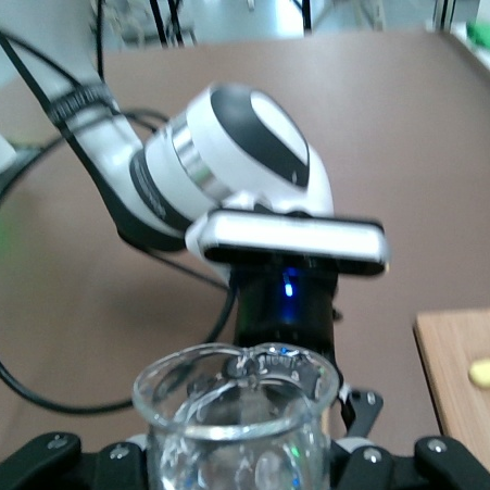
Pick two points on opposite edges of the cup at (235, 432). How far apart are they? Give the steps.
Real size ≈ 4.7 cm
Edges: (148, 432), (323, 432)
Size in pixels = 323 - 148 = 175 px
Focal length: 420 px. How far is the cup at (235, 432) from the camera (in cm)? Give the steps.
Depth = focal length · real size / size in pixels = 420 · 4.7 / 175 = 11.3 cm
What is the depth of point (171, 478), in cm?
10.0
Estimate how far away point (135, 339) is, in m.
0.449
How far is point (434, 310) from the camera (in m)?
0.448
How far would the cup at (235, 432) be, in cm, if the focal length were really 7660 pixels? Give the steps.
Depth = focal length · real size / size in pixels = 7660 · 4.7 / 175 = 205.7 cm
